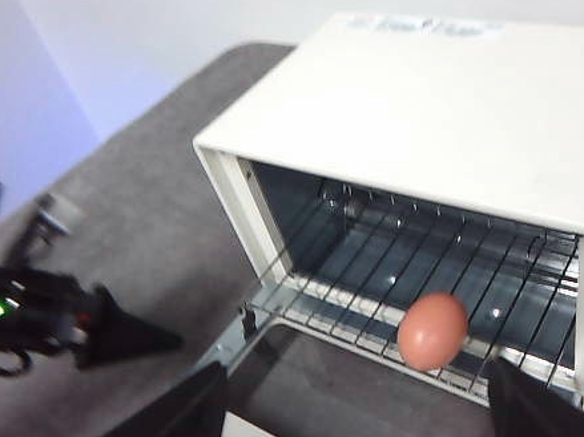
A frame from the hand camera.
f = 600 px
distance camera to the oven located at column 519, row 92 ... 39.3 centimeters
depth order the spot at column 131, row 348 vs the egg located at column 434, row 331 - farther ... the spot at column 131, row 348
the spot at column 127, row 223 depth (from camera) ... 76.0 centimeters
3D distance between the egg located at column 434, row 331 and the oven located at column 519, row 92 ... 17.4 centimeters
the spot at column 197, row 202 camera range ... 75.5 centimeters
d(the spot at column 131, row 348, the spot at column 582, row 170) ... 37.2 centimeters
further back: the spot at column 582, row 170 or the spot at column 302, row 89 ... the spot at column 302, row 89
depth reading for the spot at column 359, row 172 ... 37.8 centimeters
